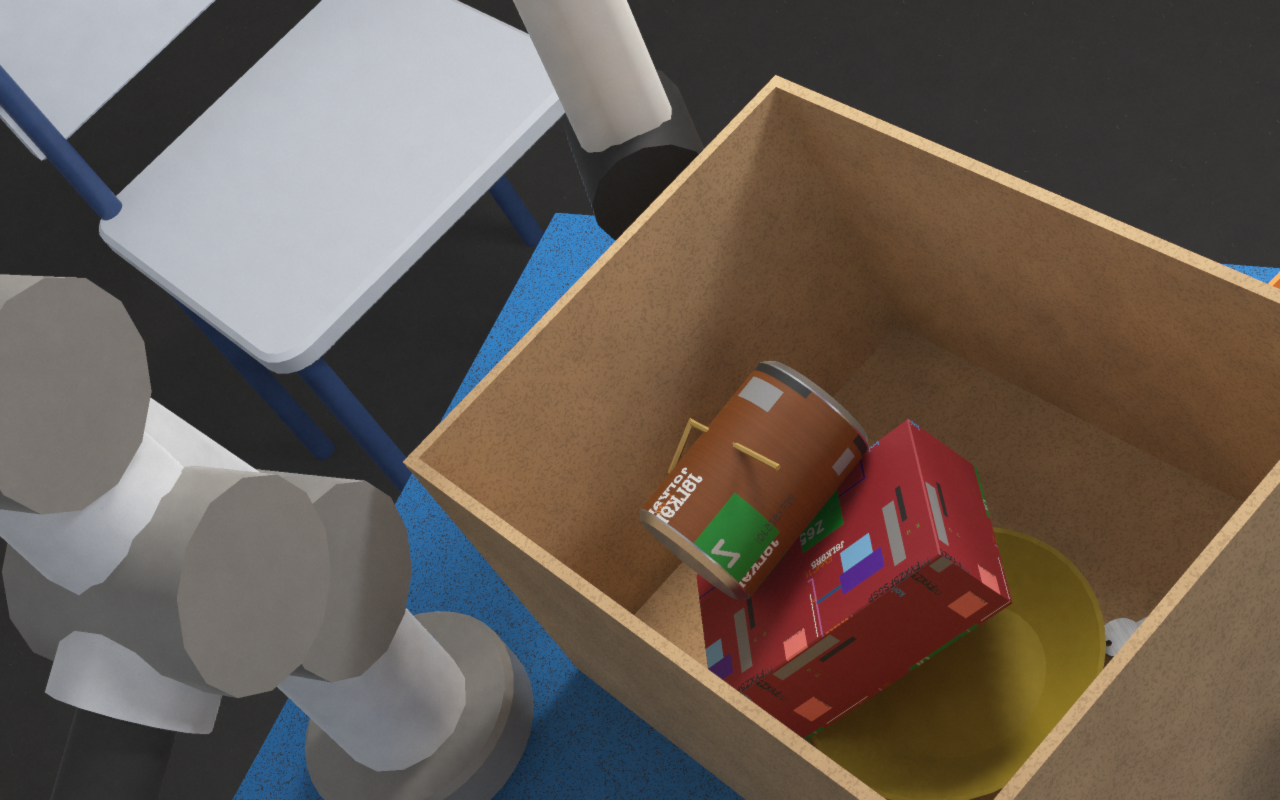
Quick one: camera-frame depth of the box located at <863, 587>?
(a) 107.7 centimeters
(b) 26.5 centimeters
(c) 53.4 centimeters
a
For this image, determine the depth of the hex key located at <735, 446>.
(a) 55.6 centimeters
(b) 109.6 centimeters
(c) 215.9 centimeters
b
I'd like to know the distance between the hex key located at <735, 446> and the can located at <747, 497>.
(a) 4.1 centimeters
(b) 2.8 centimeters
b
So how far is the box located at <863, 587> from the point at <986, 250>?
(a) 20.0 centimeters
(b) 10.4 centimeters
a
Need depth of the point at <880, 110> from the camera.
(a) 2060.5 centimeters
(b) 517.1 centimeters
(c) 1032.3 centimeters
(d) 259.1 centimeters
d
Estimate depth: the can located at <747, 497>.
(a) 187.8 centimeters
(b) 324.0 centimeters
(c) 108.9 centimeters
c
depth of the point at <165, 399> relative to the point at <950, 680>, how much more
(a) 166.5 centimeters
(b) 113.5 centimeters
a
